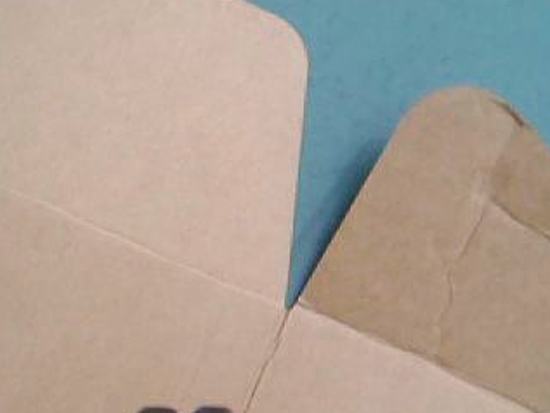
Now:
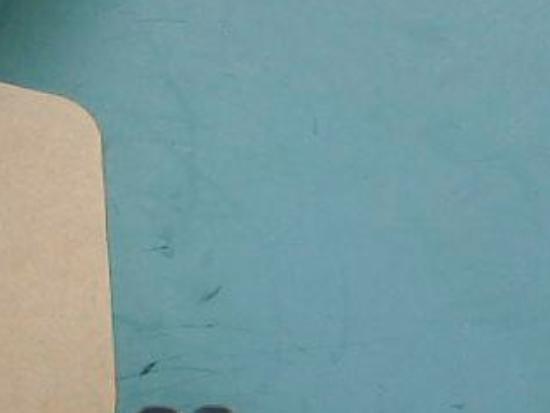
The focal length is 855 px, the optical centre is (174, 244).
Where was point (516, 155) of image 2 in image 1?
out of view
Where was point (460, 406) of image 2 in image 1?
out of view
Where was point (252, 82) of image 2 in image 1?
out of view
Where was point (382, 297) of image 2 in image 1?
out of view
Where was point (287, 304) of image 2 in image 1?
out of view
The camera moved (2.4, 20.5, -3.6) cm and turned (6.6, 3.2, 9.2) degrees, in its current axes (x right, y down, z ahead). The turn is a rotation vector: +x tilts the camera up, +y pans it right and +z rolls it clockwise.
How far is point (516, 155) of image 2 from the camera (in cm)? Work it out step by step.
In image 1: out of view, so can't triangulate
Depth by eye ≈ 30.6 cm
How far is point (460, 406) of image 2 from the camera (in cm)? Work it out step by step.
In image 1: out of view, so can't triangulate
Depth by eye ≈ 28.2 cm
